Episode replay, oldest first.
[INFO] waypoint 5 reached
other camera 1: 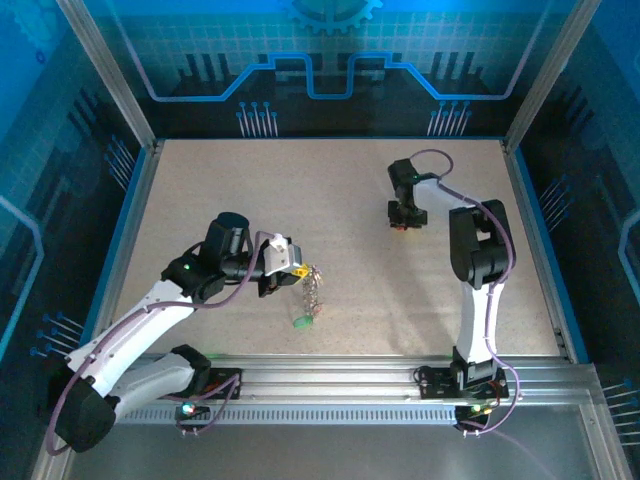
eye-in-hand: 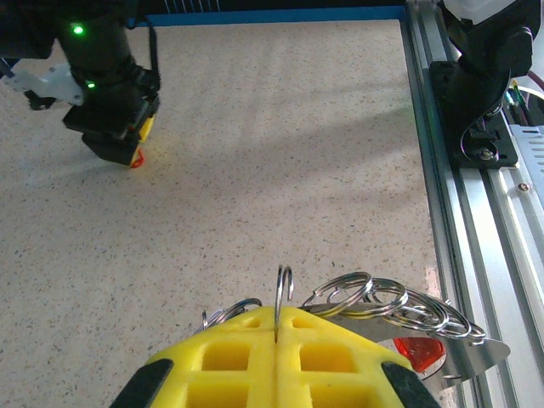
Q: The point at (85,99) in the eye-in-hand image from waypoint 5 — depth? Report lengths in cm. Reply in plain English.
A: That's 33.3 cm.
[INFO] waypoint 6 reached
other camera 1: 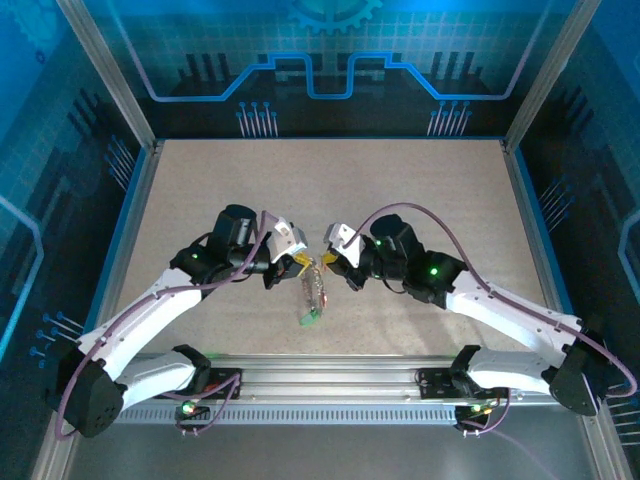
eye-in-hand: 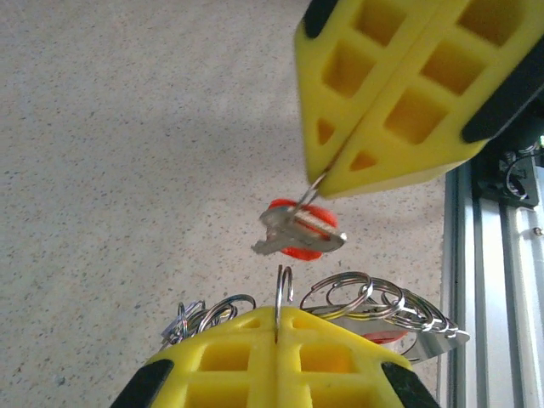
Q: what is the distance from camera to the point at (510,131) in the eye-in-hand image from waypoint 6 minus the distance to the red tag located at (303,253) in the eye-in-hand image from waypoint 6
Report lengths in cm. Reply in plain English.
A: 26.7 cm farther.
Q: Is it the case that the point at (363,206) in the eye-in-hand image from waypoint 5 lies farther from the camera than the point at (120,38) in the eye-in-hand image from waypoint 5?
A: Yep.
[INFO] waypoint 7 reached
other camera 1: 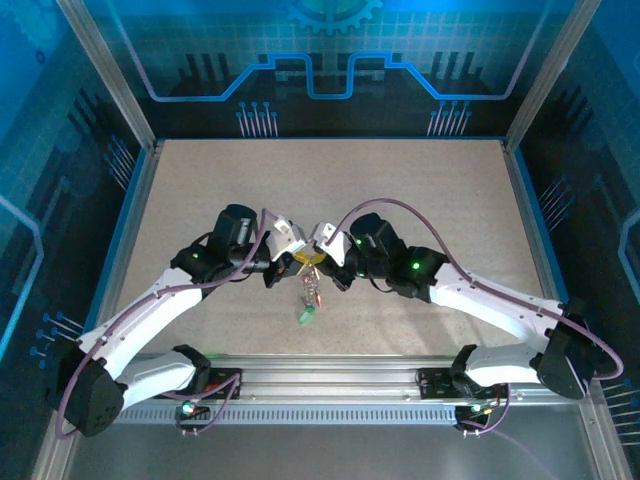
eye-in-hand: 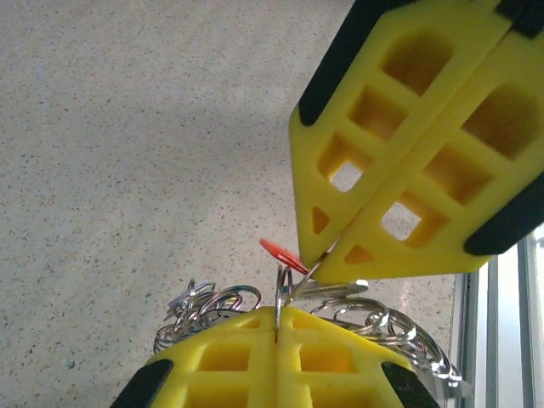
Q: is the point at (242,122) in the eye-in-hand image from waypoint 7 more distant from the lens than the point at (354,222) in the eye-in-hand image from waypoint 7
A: Yep.
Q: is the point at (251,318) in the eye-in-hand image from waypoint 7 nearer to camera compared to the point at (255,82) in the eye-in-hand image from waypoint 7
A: Yep.
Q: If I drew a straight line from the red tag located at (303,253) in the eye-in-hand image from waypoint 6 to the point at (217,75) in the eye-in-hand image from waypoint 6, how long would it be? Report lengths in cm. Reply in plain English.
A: Looks like 39.5 cm.
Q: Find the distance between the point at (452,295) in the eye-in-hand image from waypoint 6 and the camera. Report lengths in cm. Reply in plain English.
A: It's 30.9 cm away.
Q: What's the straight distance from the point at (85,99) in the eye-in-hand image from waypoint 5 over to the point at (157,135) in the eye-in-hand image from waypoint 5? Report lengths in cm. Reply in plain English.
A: Approximately 13.1 cm.
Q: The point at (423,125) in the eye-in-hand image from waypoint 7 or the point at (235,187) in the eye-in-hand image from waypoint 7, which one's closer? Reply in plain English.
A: The nearer one is the point at (423,125) in the eye-in-hand image from waypoint 7.
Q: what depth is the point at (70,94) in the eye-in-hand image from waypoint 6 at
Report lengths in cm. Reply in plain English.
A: 40.2 cm.
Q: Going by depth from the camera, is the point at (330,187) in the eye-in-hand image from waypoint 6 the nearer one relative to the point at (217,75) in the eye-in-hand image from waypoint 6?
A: Yep.
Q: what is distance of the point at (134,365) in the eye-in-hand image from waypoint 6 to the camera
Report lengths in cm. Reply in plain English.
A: 25.6 cm.
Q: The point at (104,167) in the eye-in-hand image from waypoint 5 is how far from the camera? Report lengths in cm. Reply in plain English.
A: Close to 43.3 cm.
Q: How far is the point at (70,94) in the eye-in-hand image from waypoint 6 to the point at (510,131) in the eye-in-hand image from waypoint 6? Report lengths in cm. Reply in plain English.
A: The distance is about 52.4 cm.
